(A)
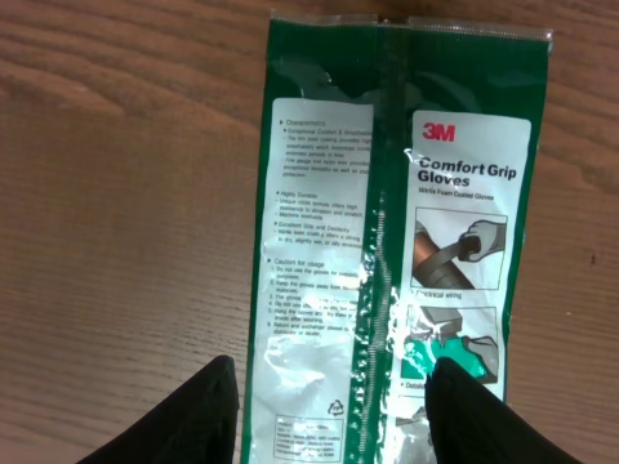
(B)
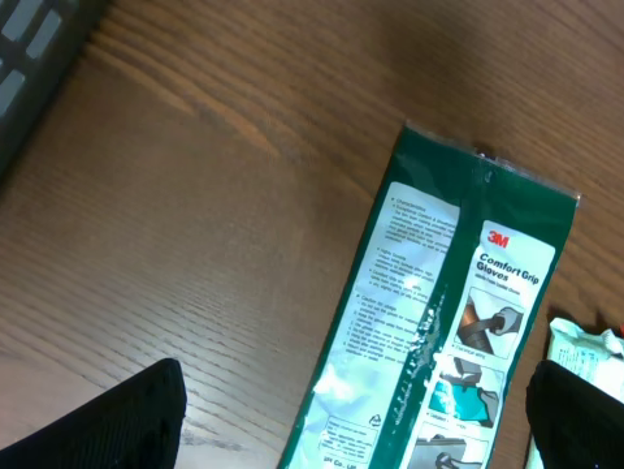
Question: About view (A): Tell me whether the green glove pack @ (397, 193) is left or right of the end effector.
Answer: right

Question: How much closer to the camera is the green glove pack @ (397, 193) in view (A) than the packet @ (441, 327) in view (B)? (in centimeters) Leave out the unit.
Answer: 8.1

